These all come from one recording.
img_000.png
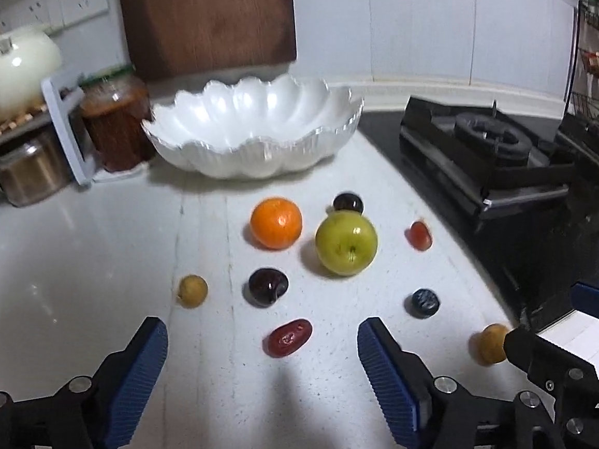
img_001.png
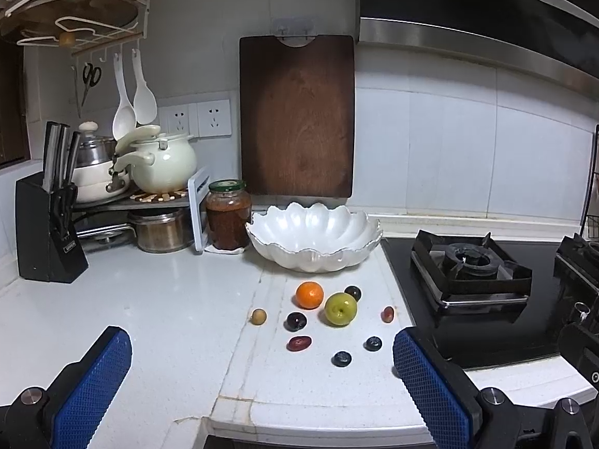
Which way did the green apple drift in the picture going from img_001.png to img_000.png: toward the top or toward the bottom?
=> toward the top
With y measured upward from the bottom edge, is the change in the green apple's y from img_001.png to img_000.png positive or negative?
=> positive
